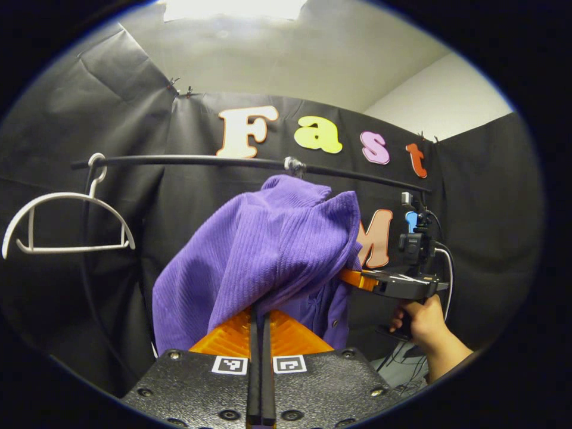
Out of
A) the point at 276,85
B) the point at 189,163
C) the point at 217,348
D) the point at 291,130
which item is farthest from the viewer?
the point at 276,85

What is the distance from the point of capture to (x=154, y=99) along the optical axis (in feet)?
1.643

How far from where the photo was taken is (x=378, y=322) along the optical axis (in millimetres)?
666

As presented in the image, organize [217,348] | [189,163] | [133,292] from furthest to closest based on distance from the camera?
[133,292]
[189,163]
[217,348]

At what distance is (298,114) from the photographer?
0.805 m

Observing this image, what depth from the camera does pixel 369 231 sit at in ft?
2.407

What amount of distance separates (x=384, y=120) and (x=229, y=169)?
1.846 metres

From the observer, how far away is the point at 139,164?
0.762 feet

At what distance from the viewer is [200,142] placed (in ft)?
2.276

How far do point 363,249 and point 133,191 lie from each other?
2.891ft

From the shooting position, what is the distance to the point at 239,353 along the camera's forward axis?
6.9cm

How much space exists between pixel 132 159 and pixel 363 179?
1.452 feet

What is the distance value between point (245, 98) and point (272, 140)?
13.61 inches

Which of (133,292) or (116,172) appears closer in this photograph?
(116,172)

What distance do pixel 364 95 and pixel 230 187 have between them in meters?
2.037

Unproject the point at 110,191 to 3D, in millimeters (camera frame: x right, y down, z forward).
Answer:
(-495, -80, 368)

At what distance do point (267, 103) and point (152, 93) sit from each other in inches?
21.46

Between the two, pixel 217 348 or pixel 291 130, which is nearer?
pixel 217 348

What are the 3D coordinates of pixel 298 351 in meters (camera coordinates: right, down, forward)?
(0.010, 0.080, 0.074)

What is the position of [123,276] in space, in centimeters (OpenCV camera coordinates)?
(-52.3, 23.5, 42.2)

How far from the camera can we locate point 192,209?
2.086 feet

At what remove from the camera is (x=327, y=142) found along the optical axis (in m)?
0.790

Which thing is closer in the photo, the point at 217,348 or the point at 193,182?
the point at 217,348
